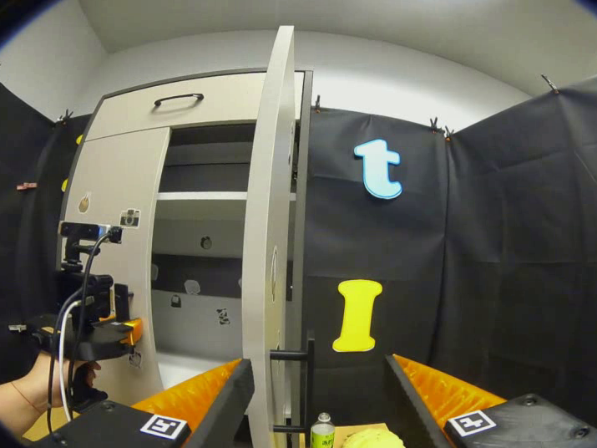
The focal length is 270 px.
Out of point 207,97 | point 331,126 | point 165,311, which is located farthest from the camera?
point 331,126

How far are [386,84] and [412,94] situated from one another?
12.6 cm

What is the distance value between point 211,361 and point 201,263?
0.940 feet

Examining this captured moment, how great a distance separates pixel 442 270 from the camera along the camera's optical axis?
2.743 feet

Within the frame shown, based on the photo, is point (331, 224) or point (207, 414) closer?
point (207, 414)

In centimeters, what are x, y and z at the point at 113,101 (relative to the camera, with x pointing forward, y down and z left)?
(39.4, -29.0, 38.1)

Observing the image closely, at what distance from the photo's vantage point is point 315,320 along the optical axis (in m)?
0.768

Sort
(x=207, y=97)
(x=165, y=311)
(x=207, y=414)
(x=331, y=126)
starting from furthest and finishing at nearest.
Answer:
(x=331, y=126) → (x=165, y=311) → (x=207, y=97) → (x=207, y=414)

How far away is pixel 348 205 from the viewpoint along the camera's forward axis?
32.04 inches

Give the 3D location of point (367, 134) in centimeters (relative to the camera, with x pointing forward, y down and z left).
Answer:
(85.1, -35.4, -23.2)

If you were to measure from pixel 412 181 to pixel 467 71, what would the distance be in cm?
116.7

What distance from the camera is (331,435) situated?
1.251 feet

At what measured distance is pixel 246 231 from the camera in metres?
0.155

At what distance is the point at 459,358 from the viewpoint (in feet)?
2.209

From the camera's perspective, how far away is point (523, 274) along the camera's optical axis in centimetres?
52.9

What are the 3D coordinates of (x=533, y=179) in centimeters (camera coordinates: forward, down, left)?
(51.5, -15.7, -64.3)

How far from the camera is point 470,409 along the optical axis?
60 millimetres

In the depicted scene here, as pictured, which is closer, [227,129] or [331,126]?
[227,129]

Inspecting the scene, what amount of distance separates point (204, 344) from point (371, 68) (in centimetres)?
142.6

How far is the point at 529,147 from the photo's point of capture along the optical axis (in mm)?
520

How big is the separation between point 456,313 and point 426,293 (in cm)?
13.7

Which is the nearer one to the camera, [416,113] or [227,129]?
[227,129]

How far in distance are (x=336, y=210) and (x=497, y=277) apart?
1.826 ft
